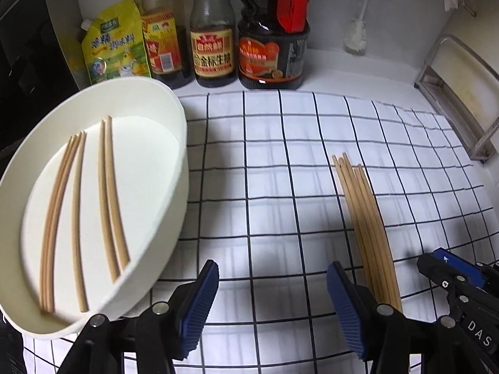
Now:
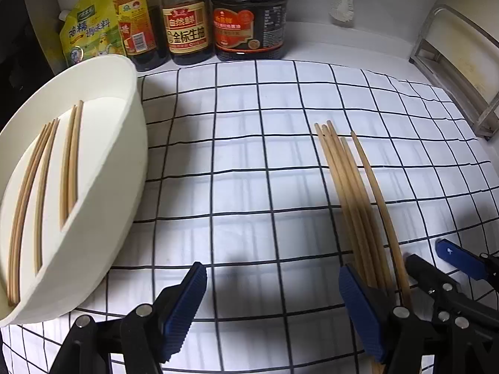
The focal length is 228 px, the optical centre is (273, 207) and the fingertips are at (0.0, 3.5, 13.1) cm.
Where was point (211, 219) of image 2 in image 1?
[248, 239]
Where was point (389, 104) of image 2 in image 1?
[395, 135]
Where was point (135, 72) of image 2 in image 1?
[176, 98]
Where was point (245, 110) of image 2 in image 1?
[271, 140]
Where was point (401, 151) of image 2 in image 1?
[404, 179]
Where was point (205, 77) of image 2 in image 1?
[233, 105]
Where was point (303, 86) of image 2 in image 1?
[322, 118]
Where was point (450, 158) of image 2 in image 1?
[446, 184]
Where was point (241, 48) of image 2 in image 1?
[264, 77]
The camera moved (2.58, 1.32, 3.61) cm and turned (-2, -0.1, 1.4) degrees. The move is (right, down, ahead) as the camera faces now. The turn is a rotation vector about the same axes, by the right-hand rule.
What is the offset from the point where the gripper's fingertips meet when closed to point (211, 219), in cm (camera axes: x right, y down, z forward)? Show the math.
Match in image 1: (248, 239)
Lens distortion: small
With the camera's turn undone = (248, 239) rotated by (2, 0.1, -1.4) degrees = (249, 232)
Shift in x = 249 - 211 = 38 px
Pixels from centre = 249 - 273 = -24 px
Depth = (focal length * move right - pixels from centre * move ahead) / shift = (228 * 2.58 - (-24) * 3.61) / 38 = (588.24 - (-86.64)) / 38 = 674.88 / 38 = 17.8 cm
Right of the camera = (x - centre x) * depth / focal length = (211 - 273) * 17.8 / 228 = -4.8 cm
Down from the camera = (y - centre y) * depth / focal length = (219 - 207) * 17.8 / 228 = 0.9 cm
Offset = (right, down, depth) - fingertips = (-4.8, 0.9, 17.8) - (0.0, 3.5, 13.1) = (-4.8, -2.6, 4.7) cm
Between the fingers? no
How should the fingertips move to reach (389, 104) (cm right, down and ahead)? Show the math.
Match in image 1: (395, 135)
Lens distortion: too large to triangulate
Estimated depth: about 23.7 cm
Right of the camera: about 14.5 cm
Down from the camera: about -12.9 cm
Offset = (right, down, depth) - fingertips = (14.5, -12.9, 23.7) - (0.0, 3.5, 13.1) = (14.5, -16.4, 10.6) cm
Between the fingers? no
